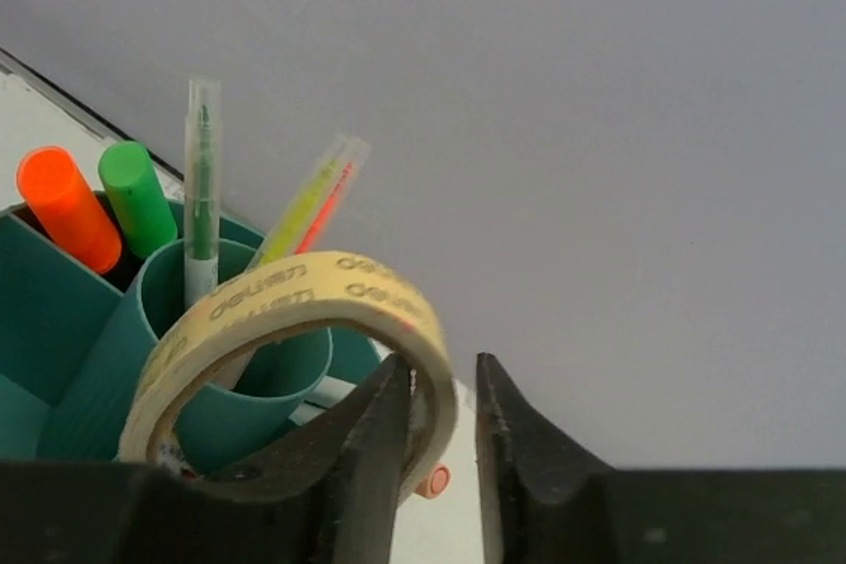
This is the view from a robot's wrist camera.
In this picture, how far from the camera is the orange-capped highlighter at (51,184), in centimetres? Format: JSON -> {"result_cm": 17.1}
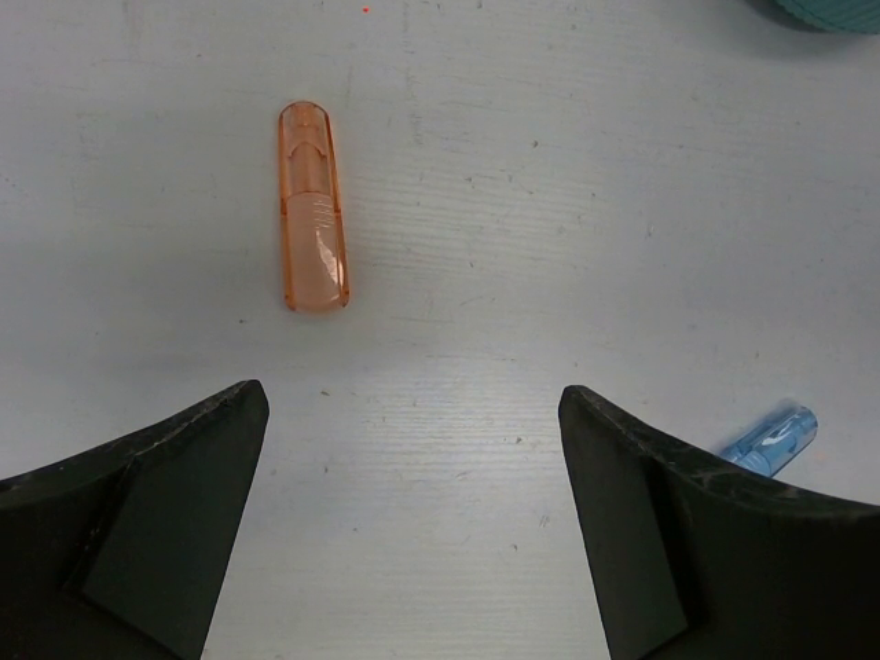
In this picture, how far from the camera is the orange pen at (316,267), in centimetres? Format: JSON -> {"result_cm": 22.1}
